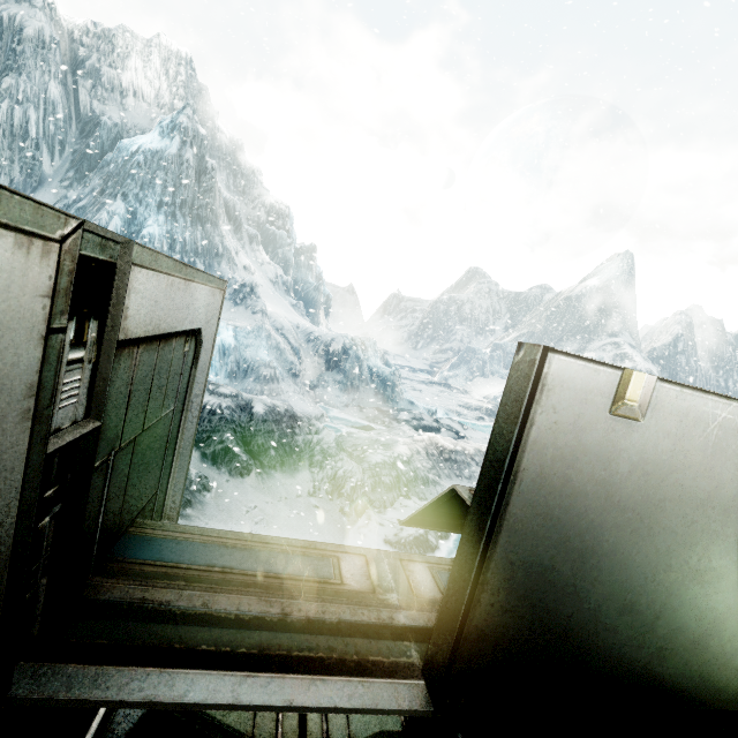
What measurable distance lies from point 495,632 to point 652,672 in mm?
751

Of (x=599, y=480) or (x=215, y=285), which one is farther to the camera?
(x=215, y=285)

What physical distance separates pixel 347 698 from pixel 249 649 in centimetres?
39

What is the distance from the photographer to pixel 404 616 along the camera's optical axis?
67.0 inches

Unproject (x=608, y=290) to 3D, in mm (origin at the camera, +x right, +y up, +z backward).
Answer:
(46566, 15372, -71812)

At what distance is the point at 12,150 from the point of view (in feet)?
83.5

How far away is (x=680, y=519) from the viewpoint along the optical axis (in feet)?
4.50

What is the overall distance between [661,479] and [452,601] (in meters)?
0.87

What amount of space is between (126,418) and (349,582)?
1.28 meters

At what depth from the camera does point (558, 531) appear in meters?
1.28

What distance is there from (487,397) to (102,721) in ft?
185

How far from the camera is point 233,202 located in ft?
121

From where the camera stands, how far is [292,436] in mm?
13398

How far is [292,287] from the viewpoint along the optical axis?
40031mm

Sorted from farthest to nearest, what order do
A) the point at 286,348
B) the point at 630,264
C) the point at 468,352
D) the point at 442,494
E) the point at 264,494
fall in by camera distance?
the point at 630,264
the point at 468,352
the point at 286,348
the point at 264,494
the point at 442,494

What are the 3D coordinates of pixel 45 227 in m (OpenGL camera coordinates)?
(-0.68, 0.30, -0.77)

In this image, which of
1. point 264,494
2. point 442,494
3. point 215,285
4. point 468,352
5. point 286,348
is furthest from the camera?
point 468,352

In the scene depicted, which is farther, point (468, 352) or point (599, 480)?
point (468, 352)

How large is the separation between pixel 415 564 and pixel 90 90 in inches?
1754

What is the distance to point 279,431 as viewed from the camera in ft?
43.0

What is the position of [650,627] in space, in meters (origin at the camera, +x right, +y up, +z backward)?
(1.09, -1.00, -1.42)

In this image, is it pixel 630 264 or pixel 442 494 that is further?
pixel 630 264

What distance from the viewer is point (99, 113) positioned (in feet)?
100
